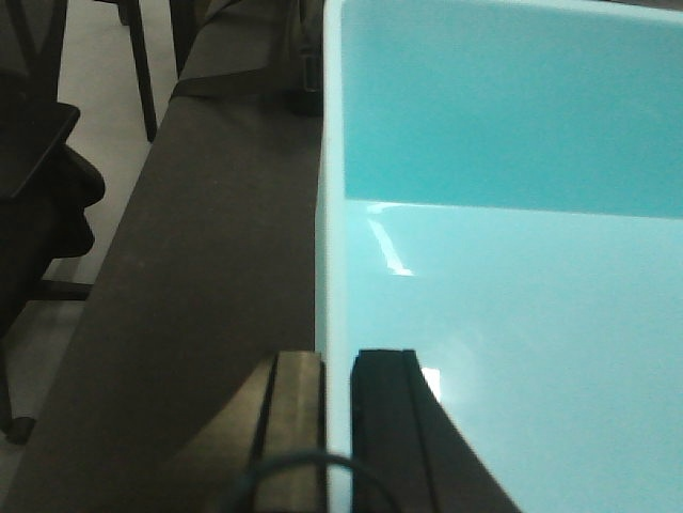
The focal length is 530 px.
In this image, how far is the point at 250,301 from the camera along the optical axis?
0.563 meters

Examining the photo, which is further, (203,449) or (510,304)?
(510,304)

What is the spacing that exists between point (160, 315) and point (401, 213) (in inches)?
14.12

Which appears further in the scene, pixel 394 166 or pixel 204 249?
pixel 204 249

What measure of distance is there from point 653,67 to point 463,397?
145 millimetres

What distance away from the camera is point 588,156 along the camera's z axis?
0.764 feet

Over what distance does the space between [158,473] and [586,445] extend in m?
0.187

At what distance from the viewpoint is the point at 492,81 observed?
0.208 meters

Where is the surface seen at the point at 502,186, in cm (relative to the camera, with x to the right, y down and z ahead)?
(7.8, -2.2, 23.9)

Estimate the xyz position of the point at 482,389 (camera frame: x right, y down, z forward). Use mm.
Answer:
(62, 62, 213)

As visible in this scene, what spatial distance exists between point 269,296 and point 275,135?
0.287m

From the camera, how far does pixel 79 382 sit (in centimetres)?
47.6

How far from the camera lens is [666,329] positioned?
0.744 feet

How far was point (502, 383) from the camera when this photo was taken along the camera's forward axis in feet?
0.703

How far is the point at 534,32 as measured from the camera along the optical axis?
7.48 inches

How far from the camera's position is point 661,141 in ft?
0.746

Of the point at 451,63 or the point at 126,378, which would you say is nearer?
the point at 451,63

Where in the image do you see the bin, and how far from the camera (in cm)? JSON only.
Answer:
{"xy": [512, 320], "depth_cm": 22.3}
